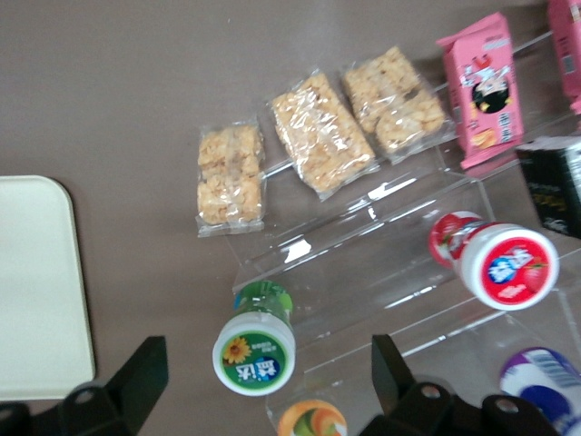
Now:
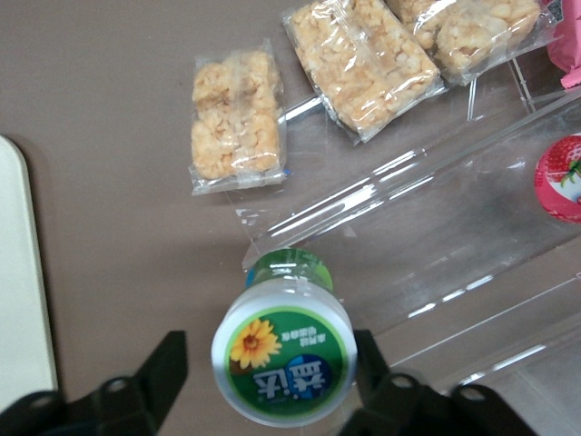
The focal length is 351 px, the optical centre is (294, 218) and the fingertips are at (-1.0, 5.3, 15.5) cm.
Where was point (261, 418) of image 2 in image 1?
[240, 390]
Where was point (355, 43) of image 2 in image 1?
[318, 127]
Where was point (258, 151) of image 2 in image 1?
[245, 207]
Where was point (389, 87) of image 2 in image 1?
[340, 163]
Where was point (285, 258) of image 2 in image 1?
[260, 289]
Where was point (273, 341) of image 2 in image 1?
[247, 349]
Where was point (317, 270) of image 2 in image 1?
[280, 298]
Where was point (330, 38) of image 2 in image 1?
[300, 122]
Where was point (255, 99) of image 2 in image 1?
[244, 166]
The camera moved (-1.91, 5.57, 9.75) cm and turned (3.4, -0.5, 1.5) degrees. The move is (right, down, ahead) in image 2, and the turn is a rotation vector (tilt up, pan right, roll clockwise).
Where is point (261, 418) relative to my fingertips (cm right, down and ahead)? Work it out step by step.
In image 1: (240, 390)
Lens distortion: small
Corrected for the turn = (240, 390) rotated by (-3.4, 0.5, -1.5) degrees = (246, 418)
Shift in x = 246 - 261 = -15 px
Pixels from centre = 246 - 294 = -48 px
Depth = (focal length · move right - pixels from centre · move ahead) / shift = (351 · (-1.91) - (-48) · 9.75) / (-15) = (-670.41 - (-468)) / (-15) = -202.41 / (-15) = 13.5 cm
Right of the camera = (x - centre x) · depth / focal length = (261 - 294) · 13.5 / 351 = -1.3 cm
Down from the camera = (y - centre y) · depth / focal length = (418 - 218) · 13.5 / 351 = 7.7 cm
From the fingertips = (right, down, depth) - fingertips = (-1.3, 7.7, 13.5) - (-1.0, 5.3, 15.5) = (-0.3, 2.4, -2.0) cm
Would closing now pinch that exact spot? no
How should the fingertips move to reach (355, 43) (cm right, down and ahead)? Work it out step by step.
In image 1: (318, 127)
Lens distortion: small
Corrected for the turn = (318, 127) rotated by (-3.4, 0.5, -1.5) degrees = (319, 148)
Shift in y = 148 - 43 = 105 px
Pixels from centre = 148 - 218 = -70 px
Depth = (focal length · move down - pixels from centre · move ahead) / shift = (351 · 5.57 - (-70) · 9.75) / 105 = (1955.07 - (-682.5)) / 105 = 2637.57 / 105 = 25.1 cm
Right of the camera ≈ 4.4 cm
Down from the camera ≈ -12.7 cm
From the fingertips = (right, down, depth) - fingertips = (4.4, -12.7, 25.1) - (-1.0, 5.3, 15.5) = (5.4, -18.0, 9.6) cm
Would closing now pinch that exact spot? no
